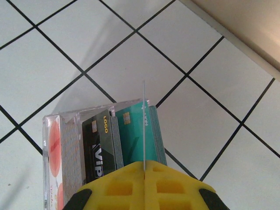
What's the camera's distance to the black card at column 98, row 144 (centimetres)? Close to 15.5 cm.
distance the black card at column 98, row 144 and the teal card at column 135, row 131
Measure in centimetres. About 3.7 cm apart.
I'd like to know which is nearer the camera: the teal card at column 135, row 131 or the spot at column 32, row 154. The teal card at column 135, row 131 sits closer.
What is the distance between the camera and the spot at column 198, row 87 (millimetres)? It's roughly 242 mm from the lens.
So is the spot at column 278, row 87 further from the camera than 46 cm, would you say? no
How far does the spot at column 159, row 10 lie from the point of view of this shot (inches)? The spot at column 159, row 10 sits about 10.7 in away.
